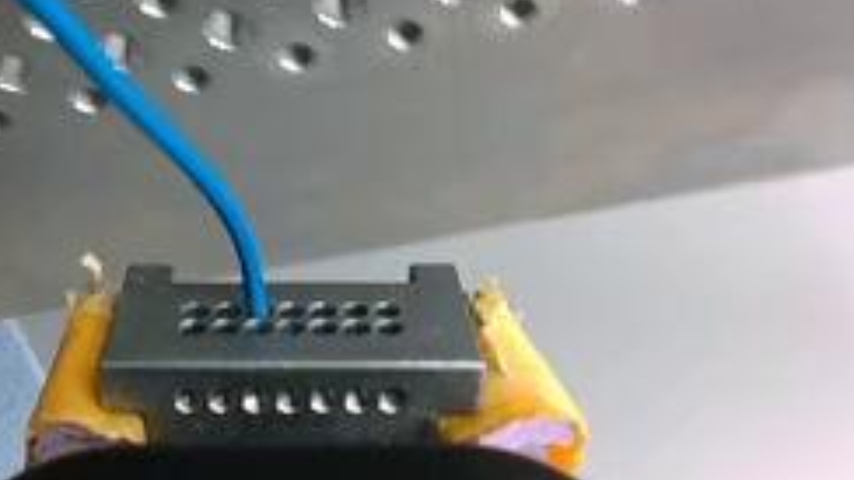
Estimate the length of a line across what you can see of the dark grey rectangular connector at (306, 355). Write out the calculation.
Physical size ~ 4.1 cm
Endpoints: (106, 355), (481, 355)
Apparent size = 481 - 106 = 375 px
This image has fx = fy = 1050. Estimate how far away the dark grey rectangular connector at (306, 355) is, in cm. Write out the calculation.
Distance from the camera = focal length * physical size / apparent size = 1050 * 4.1 / 375 = 11.5 cm
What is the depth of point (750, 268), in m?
0.267
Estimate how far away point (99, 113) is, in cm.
20.3
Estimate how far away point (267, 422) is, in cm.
11.5
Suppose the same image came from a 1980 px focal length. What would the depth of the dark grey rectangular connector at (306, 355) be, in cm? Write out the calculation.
Distance from the camera = focal length * physical size / apparent size = 1980 * 4.1 / 375 = 21.6 cm
